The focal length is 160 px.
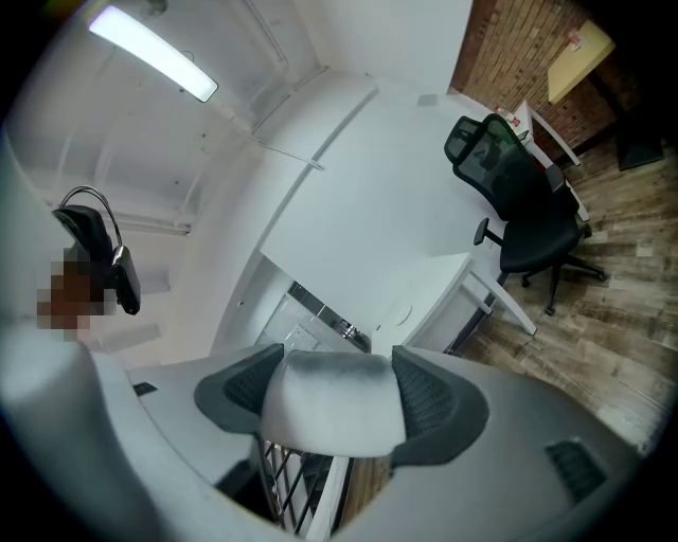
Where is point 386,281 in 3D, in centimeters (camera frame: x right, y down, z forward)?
(43.3, 10.4, 137.0)

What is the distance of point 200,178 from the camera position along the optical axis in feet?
5.209

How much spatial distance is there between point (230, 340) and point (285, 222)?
16.153 ft

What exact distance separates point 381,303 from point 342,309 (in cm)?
36.8

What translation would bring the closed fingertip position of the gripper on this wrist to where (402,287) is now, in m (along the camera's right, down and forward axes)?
(0.578, 0.106, 1.233)

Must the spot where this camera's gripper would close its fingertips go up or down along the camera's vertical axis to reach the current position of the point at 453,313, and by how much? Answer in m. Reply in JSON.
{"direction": "down", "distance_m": 0.346}

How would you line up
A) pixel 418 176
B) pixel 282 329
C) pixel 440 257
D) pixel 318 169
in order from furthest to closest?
pixel 282 329 → pixel 318 169 → pixel 418 176 → pixel 440 257

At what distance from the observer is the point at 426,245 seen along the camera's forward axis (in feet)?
4.174

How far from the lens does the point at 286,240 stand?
1579 mm

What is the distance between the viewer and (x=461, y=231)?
1.188m

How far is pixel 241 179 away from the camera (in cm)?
165.0

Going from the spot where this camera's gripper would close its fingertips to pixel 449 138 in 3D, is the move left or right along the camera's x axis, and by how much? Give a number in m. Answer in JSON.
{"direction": "right", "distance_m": 0.778}

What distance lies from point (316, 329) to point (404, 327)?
356.6 centimetres

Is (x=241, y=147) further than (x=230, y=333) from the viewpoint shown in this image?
No

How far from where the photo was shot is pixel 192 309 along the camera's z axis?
1989mm

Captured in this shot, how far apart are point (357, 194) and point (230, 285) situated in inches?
69.80

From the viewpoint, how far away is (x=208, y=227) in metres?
1.804

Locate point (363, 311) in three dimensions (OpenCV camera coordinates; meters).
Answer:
(0.247, 0.391, 1.430)

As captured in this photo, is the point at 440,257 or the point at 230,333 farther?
the point at 230,333

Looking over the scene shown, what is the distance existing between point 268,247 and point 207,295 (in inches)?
50.09

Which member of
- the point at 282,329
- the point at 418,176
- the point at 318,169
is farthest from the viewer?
the point at 282,329

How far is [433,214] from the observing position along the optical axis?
1.240 metres

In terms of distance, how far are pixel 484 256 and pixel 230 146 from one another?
122.43 inches

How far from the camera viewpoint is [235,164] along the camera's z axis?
64.99 inches

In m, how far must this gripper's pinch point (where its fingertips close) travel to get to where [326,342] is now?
4.357

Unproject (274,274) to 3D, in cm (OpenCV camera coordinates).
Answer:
(-165.0, 14.4, 408.4)

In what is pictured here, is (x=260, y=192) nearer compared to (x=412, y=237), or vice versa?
(x=412, y=237)
